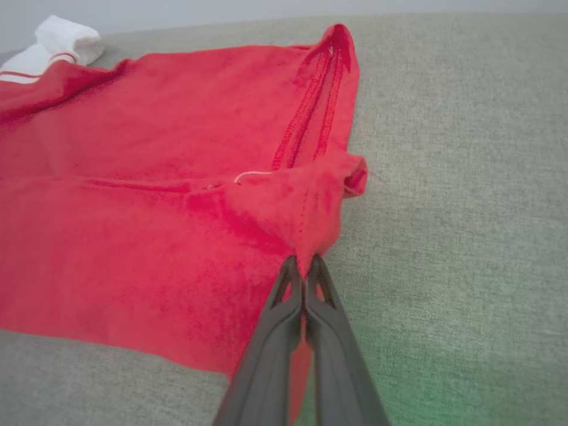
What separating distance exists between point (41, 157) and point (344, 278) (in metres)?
0.230

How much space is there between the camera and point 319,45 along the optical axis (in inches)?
7.82

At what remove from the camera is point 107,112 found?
231 millimetres

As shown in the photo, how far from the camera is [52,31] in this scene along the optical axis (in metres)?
0.280

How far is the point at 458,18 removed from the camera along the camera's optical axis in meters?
0.226

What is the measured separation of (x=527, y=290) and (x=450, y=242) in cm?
3.6

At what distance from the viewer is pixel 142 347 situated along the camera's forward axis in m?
0.139

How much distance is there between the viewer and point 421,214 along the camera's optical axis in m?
0.143

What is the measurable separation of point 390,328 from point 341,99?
13.8 centimetres

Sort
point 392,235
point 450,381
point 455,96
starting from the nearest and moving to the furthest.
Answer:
point 450,381 → point 392,235 → point 455,96

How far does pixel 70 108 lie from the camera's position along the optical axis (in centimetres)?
24.6

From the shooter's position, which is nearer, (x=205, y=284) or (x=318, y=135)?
(x=205, y=284)

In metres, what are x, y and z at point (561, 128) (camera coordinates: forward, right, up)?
(0.151, 0.156, 0.048)

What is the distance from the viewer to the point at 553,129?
5.97 inches

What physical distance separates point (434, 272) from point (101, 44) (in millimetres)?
360

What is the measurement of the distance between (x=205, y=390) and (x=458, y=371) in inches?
4.22

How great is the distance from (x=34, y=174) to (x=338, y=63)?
226 millimetres

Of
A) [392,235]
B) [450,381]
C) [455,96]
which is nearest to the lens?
[450,381]

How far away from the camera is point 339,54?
20.2cm

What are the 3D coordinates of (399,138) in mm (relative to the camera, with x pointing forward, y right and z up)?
(167, 67, 44)

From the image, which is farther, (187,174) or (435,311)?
(187,174)

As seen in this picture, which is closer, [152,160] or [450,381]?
[450,381]

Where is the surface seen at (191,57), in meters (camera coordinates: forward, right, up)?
(0.236, -0.074, 0.125)
